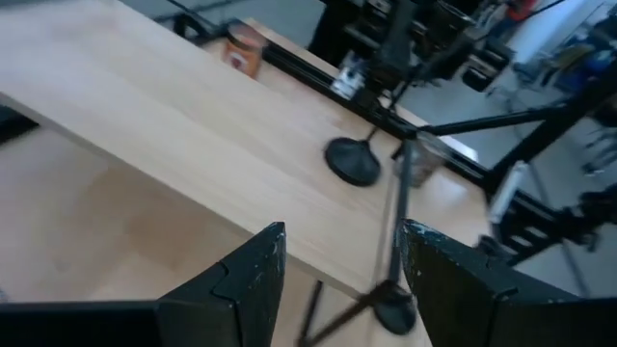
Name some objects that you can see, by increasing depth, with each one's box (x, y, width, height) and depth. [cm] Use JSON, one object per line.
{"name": "black round base", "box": [325, 138, 56, 49], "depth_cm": 32.4}
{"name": "black round base", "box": [373, 287, 43, 48], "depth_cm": 40.1}
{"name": "orange can", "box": [223, 23, 44, 56], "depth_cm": 56.5}

